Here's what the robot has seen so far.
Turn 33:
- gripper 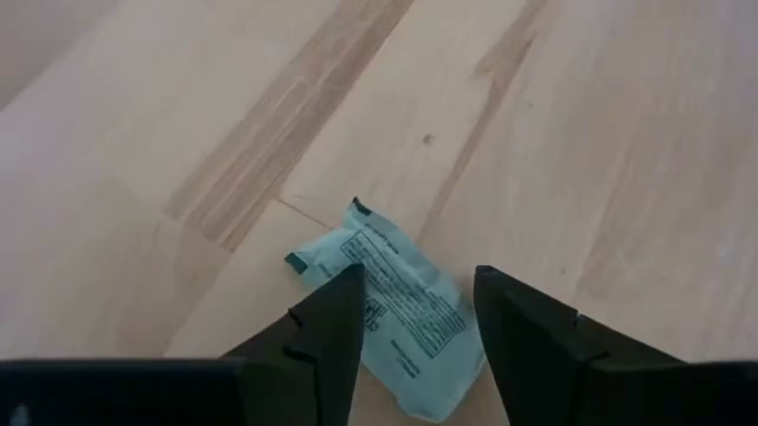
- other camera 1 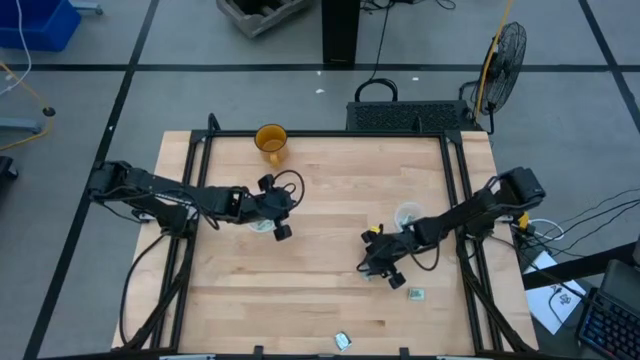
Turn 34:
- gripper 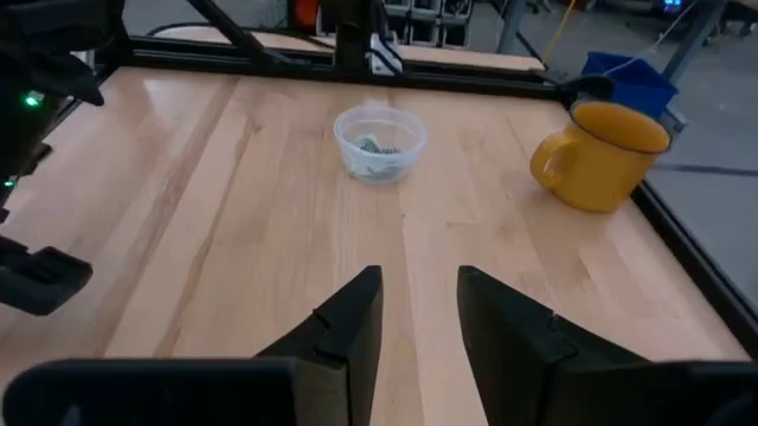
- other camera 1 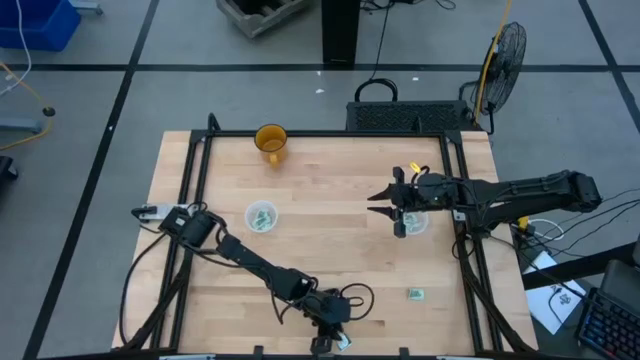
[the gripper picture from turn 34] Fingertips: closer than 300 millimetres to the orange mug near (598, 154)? No.
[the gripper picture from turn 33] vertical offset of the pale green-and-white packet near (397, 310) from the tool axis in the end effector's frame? About 6 millimetres down.
